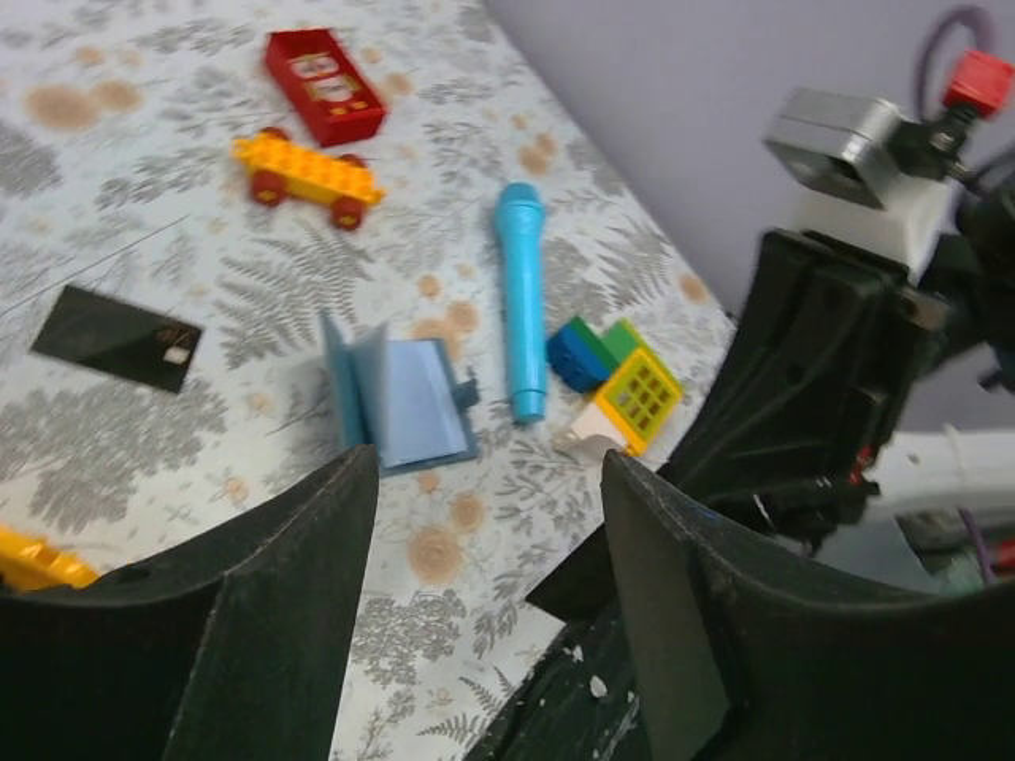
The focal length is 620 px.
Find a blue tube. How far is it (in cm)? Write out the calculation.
Pixel: (522, 292)
Edges: (503, 304), (545, 303)
Size in pixels = √((545 - 503)² + (304 - 303)²) = 42 px
Real size ≈ 3.6 cm
Depth = focal length · real size / size in pixels = 620 · 3.6 / 42 = 53.1 cm
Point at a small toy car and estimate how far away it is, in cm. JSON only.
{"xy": [310, 168], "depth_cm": 48.5}
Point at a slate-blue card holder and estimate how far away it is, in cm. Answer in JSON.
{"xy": [405, 398], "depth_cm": 47.4}
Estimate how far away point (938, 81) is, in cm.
57.0
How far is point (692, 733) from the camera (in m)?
0.08
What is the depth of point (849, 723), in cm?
5.3
